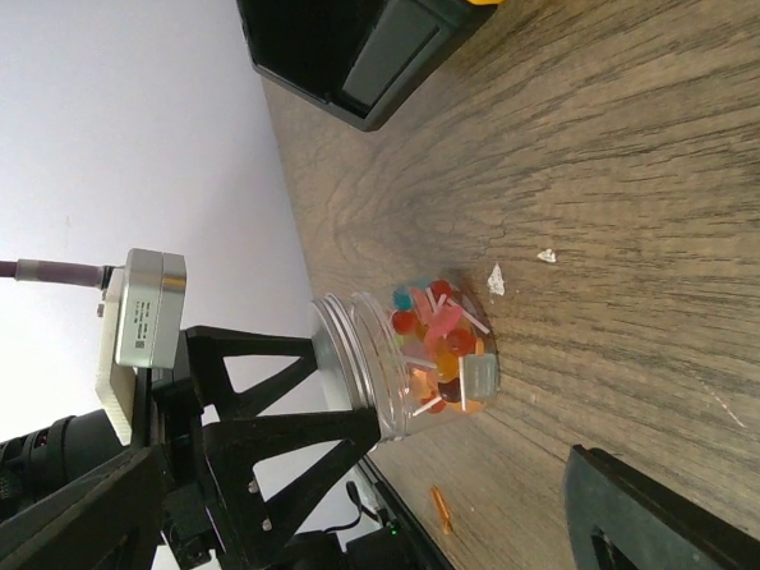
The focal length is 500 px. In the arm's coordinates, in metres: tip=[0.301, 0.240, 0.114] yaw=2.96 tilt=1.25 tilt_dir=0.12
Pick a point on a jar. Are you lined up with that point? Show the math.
Jar: pixel (406, 352)
Where the gripper would land, going straight down: right of the picture
Error right in the picture ≈ -0.106 m
Error up in the picture ≈ -0.097 m
Picture right, in the arm's axes = (cos(yaw), sin(yaw)) = (cos(2.96), sin(2.96)) = (-0.984, 0.181)
Picture up, in the arm's axes = (-sin(yaw), cos(yaw)) = (-0.181, -0.984)
Move = error right * picture right + error up * picture up = -0.106 * (-0.984, 0.181) + (-0.097) * (-0.181, -0.984) = (0.122, 0.076) m
New position = tip + move = (0.301, 0.240) + (0.122, 0.076) = (0.423, 0.316) m
Length of the move = sqrt(0.122^2 + 0.076^2) = 0.144 m
Lined up (within 0.02 m)? 0.144 >= 0.02, so no
